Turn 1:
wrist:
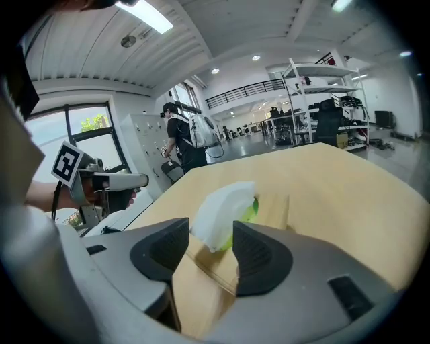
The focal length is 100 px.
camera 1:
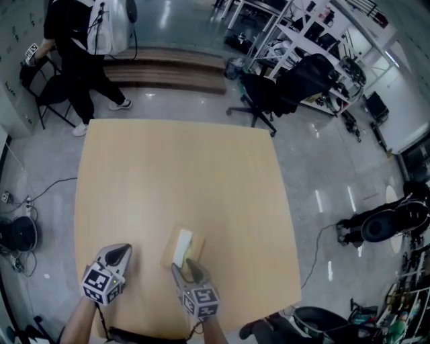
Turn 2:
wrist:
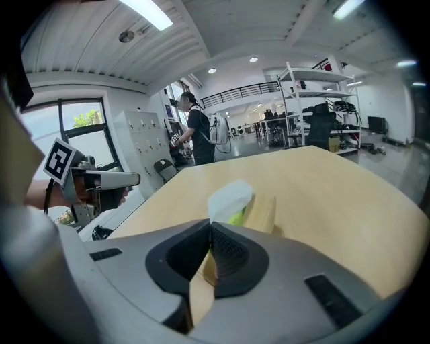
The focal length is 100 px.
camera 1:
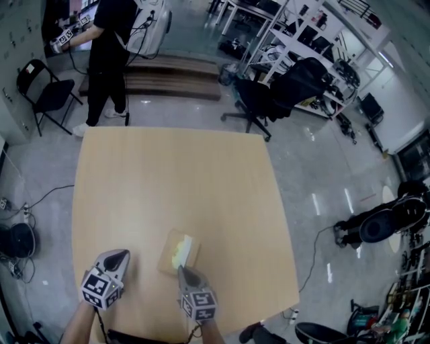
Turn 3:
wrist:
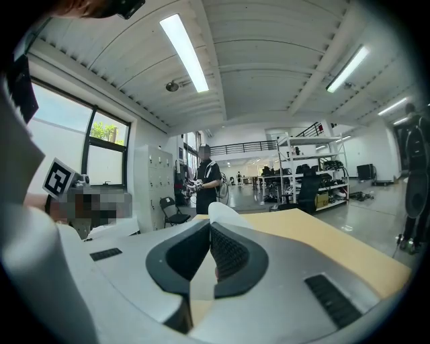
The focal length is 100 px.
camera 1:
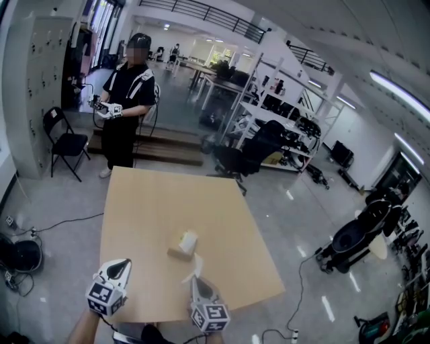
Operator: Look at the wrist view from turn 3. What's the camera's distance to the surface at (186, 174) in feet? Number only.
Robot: 11.1
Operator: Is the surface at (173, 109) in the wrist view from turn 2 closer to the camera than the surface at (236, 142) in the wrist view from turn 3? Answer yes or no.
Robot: yes
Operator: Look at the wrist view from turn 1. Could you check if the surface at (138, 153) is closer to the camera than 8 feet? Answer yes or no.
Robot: yes
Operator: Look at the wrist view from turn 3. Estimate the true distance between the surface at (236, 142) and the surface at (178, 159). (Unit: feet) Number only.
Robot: 10.5
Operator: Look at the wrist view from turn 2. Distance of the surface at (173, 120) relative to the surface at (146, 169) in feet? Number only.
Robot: 7.0
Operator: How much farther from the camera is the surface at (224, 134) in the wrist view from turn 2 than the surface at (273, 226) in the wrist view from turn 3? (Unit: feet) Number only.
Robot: 2.2
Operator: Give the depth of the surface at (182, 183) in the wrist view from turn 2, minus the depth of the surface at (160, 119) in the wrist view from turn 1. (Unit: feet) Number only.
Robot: -4.6
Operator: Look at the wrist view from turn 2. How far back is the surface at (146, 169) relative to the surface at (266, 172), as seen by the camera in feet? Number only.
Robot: 3.8
